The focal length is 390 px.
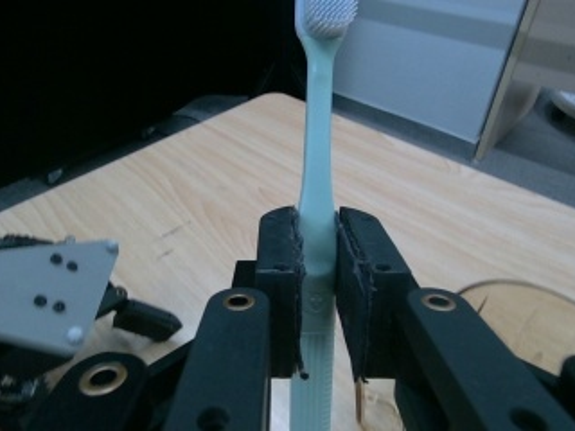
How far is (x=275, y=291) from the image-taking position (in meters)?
0.077

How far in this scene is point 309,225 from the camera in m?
0.099

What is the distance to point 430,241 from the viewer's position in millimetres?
347

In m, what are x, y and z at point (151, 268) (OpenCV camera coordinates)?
(-0.113, 0.044, 0.323)

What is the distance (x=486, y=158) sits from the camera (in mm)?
1551

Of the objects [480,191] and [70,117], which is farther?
[70,117]

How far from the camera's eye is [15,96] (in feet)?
3.668

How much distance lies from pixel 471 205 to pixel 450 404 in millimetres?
368

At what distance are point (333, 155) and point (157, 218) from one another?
8.23 inches

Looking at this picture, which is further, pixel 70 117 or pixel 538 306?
pixel 70 117

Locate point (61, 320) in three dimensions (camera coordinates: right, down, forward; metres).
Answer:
(-0.088, 0.041, 0.151)

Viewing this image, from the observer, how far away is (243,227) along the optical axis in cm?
36.0

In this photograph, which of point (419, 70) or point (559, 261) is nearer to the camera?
point (559, 261)

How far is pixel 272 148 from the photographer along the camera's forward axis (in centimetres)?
46.6

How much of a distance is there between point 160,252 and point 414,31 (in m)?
1.421

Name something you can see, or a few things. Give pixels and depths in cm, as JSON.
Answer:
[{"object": "pale mint toothbrush", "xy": [317, 162], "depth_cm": 9.8}]

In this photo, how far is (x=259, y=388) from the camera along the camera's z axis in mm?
52

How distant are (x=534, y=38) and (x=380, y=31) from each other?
1.744ft
